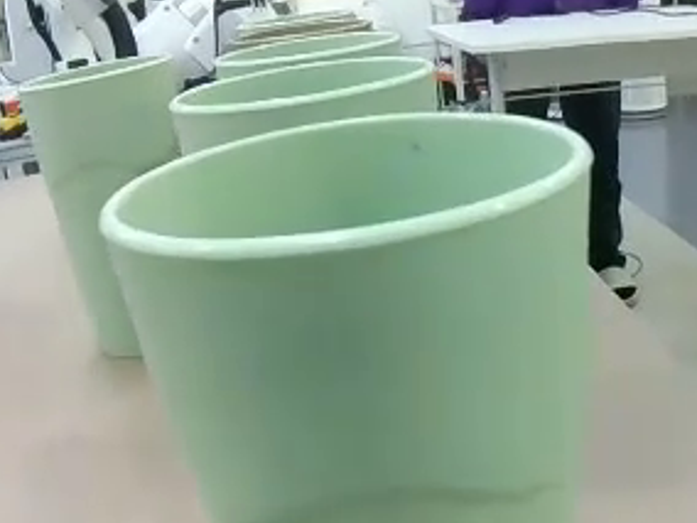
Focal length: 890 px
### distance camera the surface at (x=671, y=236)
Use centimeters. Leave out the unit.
311.2

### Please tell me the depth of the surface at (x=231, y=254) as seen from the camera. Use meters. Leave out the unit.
0.120

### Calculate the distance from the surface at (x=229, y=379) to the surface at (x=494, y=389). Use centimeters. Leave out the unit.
4.0

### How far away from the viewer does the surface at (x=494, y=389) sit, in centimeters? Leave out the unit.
13.2

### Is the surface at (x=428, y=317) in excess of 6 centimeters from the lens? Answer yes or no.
Yes

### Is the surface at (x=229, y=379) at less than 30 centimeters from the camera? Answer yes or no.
Yes

